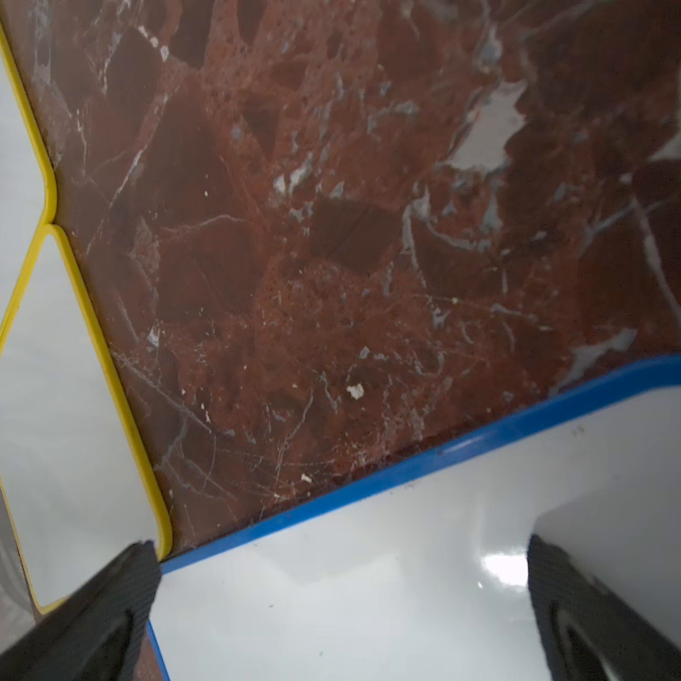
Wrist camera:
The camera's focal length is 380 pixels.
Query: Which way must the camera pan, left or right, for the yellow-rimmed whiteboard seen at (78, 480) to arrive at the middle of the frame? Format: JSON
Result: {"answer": "left"}
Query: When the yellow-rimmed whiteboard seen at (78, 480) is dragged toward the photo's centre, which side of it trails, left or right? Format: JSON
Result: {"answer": "left"}
